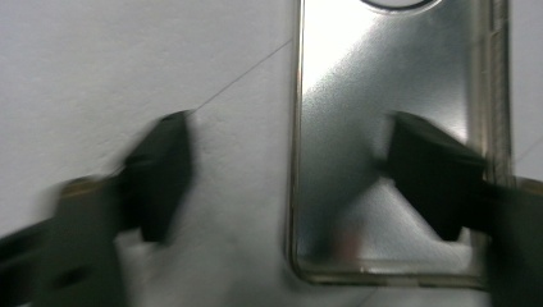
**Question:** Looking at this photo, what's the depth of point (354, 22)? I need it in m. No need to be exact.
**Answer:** approx. 0.11 m

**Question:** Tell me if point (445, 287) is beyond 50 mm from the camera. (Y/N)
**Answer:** Y

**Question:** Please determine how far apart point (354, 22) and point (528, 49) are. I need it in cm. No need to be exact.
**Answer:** approx. 7 cm

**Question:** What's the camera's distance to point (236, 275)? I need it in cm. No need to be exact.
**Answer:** approx. 10 cm

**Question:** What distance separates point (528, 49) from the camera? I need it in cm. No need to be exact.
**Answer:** approx. 11 cm

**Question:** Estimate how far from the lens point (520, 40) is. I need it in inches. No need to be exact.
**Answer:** approx. 4 in

